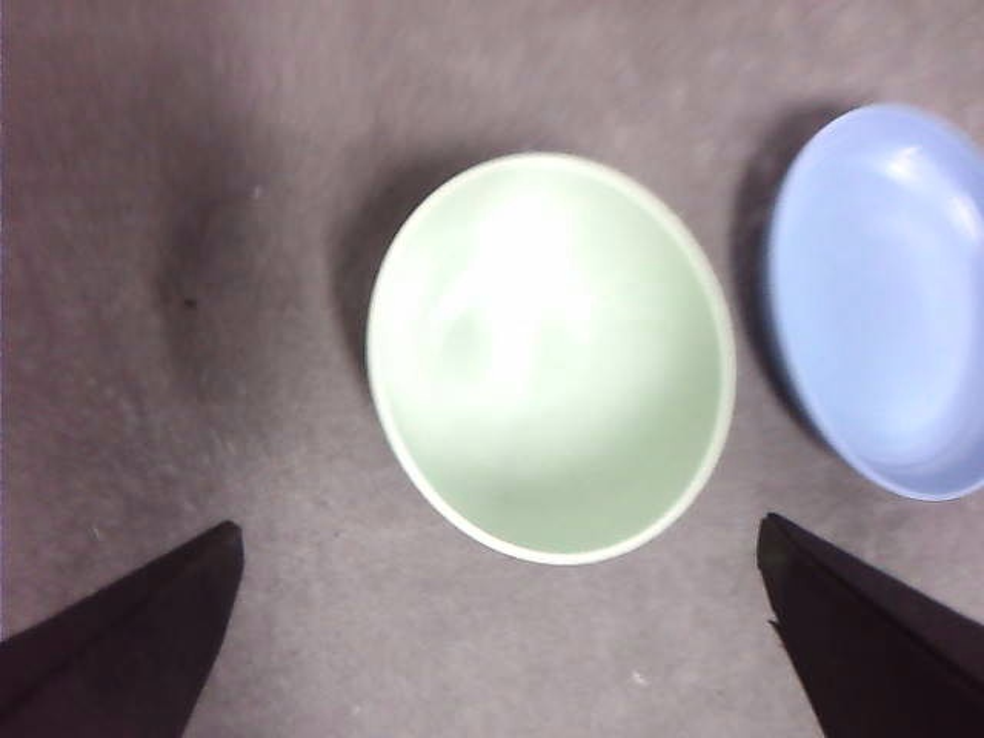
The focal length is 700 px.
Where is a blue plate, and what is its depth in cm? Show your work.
Position in the image: (877, 234)
Opposite edges: (874, 106), (874, 480)
Size in pixels = 480 - 106 = 374 px
Actual size ~ 18.3 cm
Distance = focal length * actual size / size in pixels = 700 * 18.3 / 374 = 34.3 cm
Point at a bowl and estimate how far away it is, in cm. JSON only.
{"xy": [551, 346], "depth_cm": 28.4}
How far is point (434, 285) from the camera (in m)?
0.254
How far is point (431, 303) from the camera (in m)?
0.257
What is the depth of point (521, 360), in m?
0.279
